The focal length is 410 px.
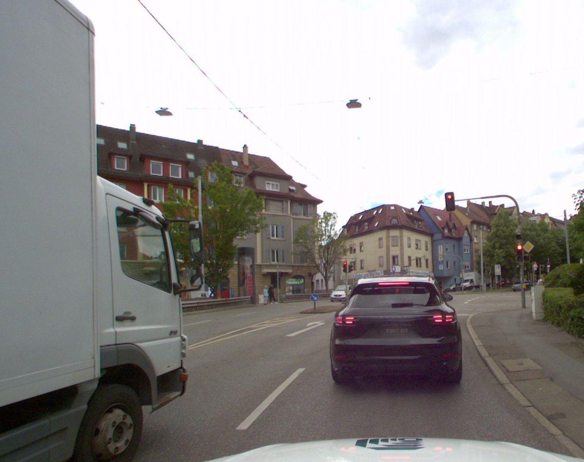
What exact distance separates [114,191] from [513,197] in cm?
1912

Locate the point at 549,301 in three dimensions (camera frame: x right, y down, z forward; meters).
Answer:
(6.80, 1.79, 9.61)

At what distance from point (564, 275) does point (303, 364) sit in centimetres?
1164

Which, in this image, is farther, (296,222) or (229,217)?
(296,222)

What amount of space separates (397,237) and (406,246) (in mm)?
2288

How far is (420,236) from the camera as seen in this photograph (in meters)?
71.9

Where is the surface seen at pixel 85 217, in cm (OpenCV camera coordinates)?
(-150, -7, 358)

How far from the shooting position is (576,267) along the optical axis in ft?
44.7

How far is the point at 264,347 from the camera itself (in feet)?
32.9

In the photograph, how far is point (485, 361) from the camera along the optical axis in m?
6.84

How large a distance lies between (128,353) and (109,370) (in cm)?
30

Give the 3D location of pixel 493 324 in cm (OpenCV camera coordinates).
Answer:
(604, 276, 1125)

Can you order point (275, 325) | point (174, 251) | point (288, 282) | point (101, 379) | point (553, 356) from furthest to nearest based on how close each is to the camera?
point (288, 282), point (275, 325), point (553, 356), point (174, 251), point (101, 379)

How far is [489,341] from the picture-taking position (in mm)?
8319

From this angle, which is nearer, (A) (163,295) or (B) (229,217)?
(A) (163,295)

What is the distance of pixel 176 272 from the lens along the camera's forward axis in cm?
424

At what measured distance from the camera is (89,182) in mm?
3756

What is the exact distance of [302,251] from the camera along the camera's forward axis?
5855cm

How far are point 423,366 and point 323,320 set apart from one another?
11.8 metres

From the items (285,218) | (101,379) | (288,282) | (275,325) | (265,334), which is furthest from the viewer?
(285,218)

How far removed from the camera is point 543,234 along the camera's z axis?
6635 cm

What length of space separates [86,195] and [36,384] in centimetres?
148

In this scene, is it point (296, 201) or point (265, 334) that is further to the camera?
point (296, 201)
